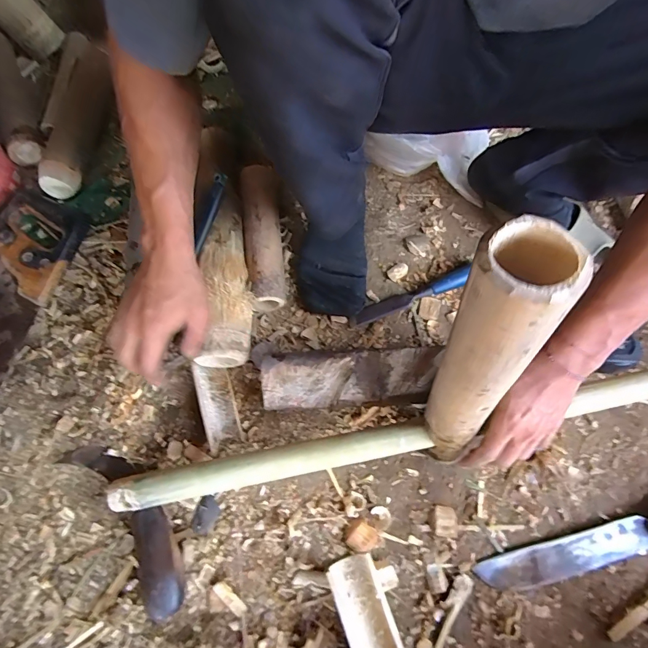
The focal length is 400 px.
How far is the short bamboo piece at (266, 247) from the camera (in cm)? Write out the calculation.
Edge pixels: (255, 164), (270, 311)
Real size ≈ 21.5 cm
Size in the image = √((270 − 255)² + (311 − 164)²) = 148 px
Distance = focal length × real size / size in the image = 400 × 21.5 / 148 = 58.1 cm
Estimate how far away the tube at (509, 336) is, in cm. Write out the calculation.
Edge pixels: (585, 250), (431, 452)
Real size ≈ 20.9 cm
Size in the image = √((585 − 431)² + (452 − 250)²) = 254 px
Distance = focal length × real size / size in the image = 400 × 20.9 / 254 = 32.9 cm
